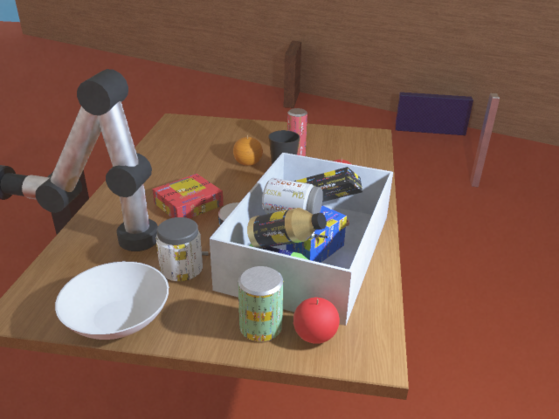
How much distance separates the camera from the jar at (179,249)? Give it in centimeters. Answer in JSON. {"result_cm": 99.4}
How much distance separates the camera from the box at (188,196)? Give it in centimeters. Answer in JSON. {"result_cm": 123.5}
How much distance separates the camera from the bowl at (112,299)? Give it in centimeters. Answer in JSON. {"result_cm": 98.6}
How much distance separates the camera from the bottle at (284,227)? Give it in centimeters. Answer in JSON. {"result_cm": 96.3}
How much distance separates the camera from the point at (509,405)? Give it in centimeters. Answer in JSON. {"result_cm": 161.8}
How much distance separates the camera from the point at (72,255)? Give it in centimeters. Answer in JSON. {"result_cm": 110.7}
